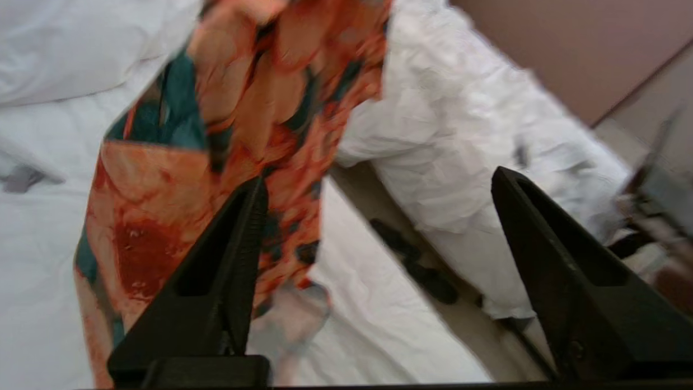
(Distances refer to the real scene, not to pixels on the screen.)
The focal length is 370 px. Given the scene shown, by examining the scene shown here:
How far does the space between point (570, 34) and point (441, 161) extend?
1961mm

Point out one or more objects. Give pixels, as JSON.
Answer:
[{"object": "hanging shirt", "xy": [240, 105]}]

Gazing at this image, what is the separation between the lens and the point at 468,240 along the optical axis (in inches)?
46.83

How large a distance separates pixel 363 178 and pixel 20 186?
1.32 meters

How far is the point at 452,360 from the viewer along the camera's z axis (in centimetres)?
71.1

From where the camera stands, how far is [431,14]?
5.163 feet

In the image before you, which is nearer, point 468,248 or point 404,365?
point 404,365

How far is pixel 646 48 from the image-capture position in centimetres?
219.3

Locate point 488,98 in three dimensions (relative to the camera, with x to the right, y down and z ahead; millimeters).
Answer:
(477, -327, 1226)

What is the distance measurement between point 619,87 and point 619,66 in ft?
0.44

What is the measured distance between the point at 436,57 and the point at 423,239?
77.3 centimetres

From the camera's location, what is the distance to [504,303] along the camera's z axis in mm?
1195

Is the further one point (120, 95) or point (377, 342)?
point (120, 95)

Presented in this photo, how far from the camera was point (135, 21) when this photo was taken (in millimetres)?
817

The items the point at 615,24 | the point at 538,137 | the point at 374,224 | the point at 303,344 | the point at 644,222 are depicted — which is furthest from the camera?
the point at 615,24

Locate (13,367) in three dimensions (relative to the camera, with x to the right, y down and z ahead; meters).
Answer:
(-0.443, 0.230, 0.477)

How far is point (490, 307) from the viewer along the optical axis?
1.25m

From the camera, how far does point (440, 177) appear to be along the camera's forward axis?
3.684 ft
